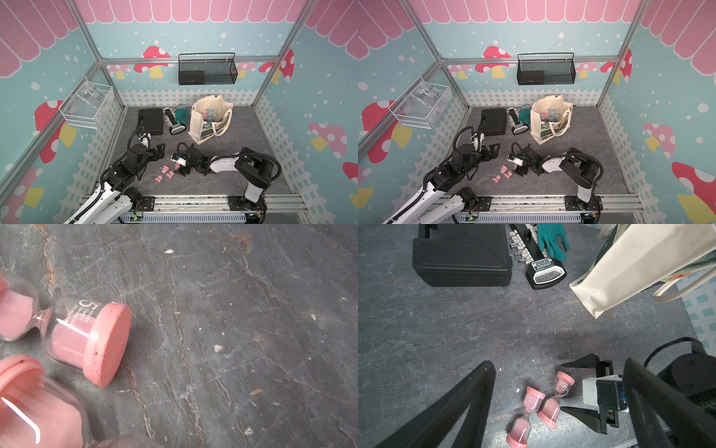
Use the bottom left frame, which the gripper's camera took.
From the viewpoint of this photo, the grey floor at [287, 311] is 17.8 centimetres away.
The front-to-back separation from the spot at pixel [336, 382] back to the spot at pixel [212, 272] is 2.5 centimetres.
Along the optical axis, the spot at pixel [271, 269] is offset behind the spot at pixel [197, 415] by 5.2 centimetres.
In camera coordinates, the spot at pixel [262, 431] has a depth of 14.3 centimetres.
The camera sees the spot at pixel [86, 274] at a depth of 17.2 centimetres.
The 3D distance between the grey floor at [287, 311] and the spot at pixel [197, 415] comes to 9.2 centimetres.
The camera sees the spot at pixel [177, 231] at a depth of 19.9 centimetres.
